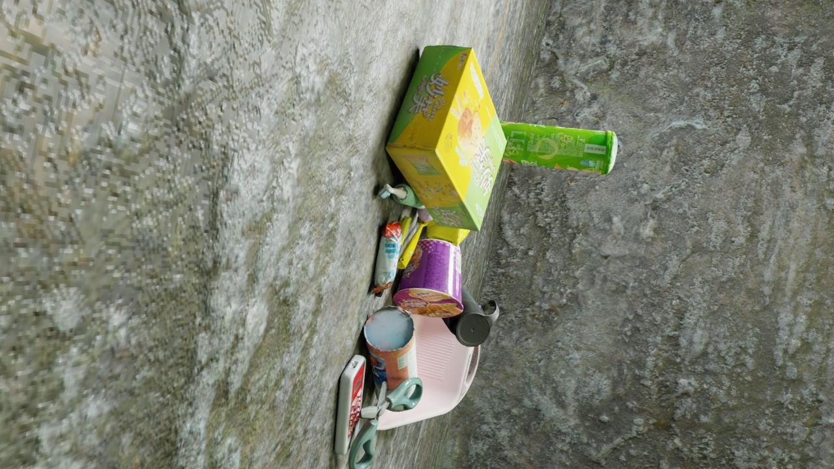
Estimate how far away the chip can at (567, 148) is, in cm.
98.3
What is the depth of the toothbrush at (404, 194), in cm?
80.3
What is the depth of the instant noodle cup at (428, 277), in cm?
95.3
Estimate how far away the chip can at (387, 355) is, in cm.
87.5
